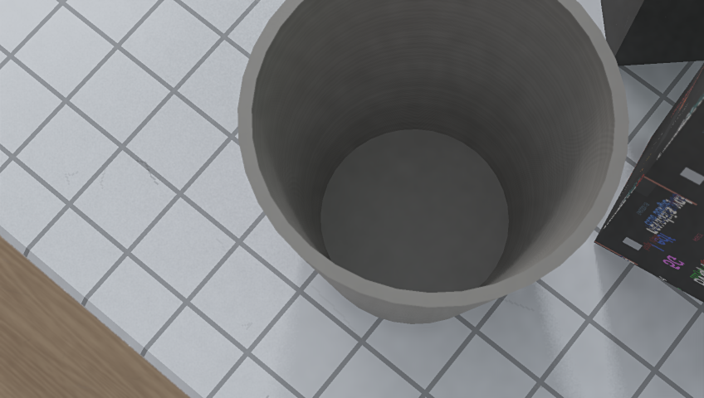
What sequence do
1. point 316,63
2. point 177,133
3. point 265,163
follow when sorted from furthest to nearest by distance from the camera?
point 177,133, point 316,63, point 265,163

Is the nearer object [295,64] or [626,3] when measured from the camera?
[295,64]

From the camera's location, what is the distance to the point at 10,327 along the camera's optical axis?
1.193 meters

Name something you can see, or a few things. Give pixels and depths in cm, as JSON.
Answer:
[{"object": "cup", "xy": [432, 144], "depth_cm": 34.4}]

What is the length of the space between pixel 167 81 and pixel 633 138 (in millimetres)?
135

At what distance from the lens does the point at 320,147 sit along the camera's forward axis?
12.68 inches

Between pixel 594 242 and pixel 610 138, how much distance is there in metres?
0.085

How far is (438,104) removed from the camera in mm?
331

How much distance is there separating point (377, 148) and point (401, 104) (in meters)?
0.017

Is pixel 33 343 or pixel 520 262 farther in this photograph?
pixel 33 343

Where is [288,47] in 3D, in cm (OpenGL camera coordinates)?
(-1.4, 3.4, -27.3)

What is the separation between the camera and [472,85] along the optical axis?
0.316 metres

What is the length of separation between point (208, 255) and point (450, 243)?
0.220ft

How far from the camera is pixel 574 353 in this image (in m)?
0.331

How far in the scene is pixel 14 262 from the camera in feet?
3.976

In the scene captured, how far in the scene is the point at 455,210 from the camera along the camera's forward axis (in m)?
0.338

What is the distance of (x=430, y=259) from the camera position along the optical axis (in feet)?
1.097

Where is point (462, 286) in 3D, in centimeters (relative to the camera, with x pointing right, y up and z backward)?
(3.0, -2.4, -33.2)
